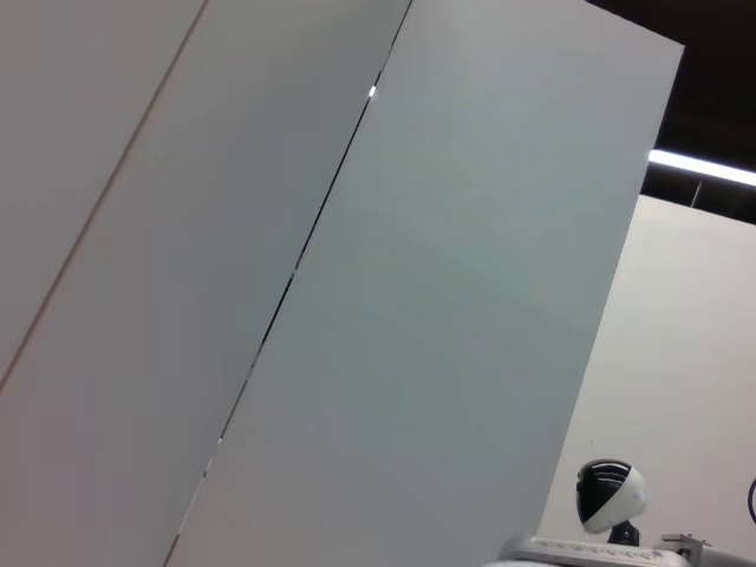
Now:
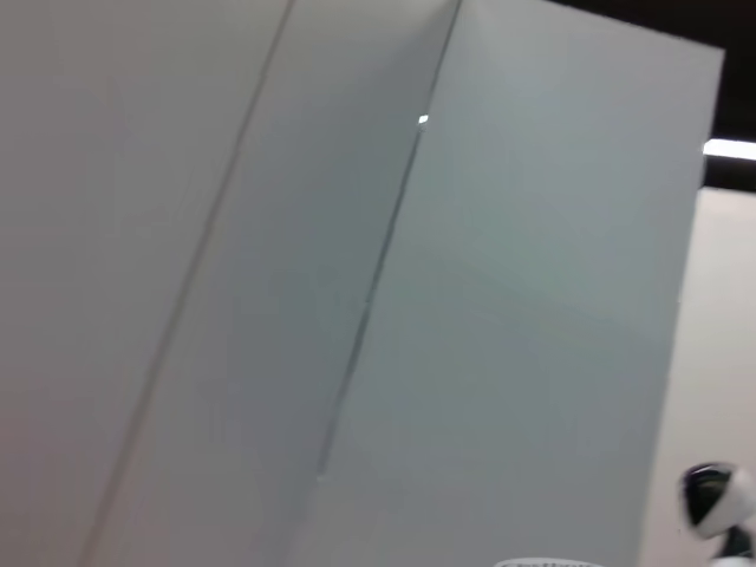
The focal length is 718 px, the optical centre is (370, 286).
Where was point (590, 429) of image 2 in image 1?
[514, 404]
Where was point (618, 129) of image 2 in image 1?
[574, 108]
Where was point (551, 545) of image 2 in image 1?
[464, 516]
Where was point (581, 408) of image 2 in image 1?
[508, 383]
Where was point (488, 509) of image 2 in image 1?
[405, 477]
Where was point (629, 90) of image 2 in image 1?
[588, 70]
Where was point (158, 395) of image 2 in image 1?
[62, 320]
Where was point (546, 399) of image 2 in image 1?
[474, 372]
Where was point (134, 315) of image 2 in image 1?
[39, 226]
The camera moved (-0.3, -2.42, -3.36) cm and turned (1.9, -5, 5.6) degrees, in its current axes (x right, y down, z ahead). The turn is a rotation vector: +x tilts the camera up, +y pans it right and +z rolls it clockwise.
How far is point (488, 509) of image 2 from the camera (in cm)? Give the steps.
In image 1: (405, 477)
Lens distortion: small
With the camera's turn undone = (405, 477) rotated by (-1.9, 5, -5.6) degrees = (489, 497)
Parallax in y = 497 - 509 = -12 px
Pixels from centre = 497 - 286 = 211 px
Depth = (focal length * move down - pixels from centre * move ahead) / parallax = (718 * (-2.42) - 211 * (-3.36)) / (-12) = (-1737.56 - (-708.96)) / (-12) = -1028.6 / (-12) = 85.7 cm
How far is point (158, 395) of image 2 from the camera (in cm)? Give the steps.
In image 1: (62, 320)
Lens distortion: small
With the camera's turn undone = (62, 320) rotated by (-1.9, 5, -5.6) degrees = (139, 368)
Parallax in y = 368 - 395 = -27 px
Pixels from centre = 368 - 286 = 82 px
Depth = (focal length * move down - pixels from centre * move ahead) / parallax = (718 * (-2.42) - 82 * (-3.36)) / (-27) = (-1737.56 - (-275.52)) / (-27) = -1462.04 / (-27) = 54.1 cm
